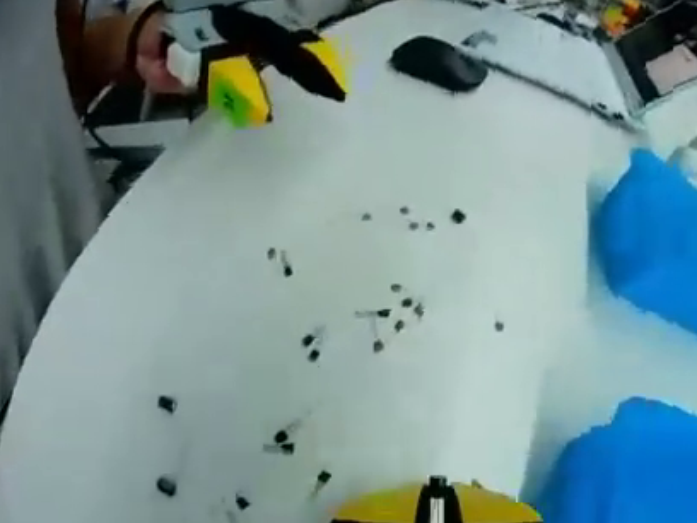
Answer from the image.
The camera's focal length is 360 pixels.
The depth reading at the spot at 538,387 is 6.2 in.
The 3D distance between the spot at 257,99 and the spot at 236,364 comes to 5.0 in.
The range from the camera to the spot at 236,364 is 6.5 in.
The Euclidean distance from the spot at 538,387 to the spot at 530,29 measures 24.4 in.
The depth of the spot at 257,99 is 6.3 in.
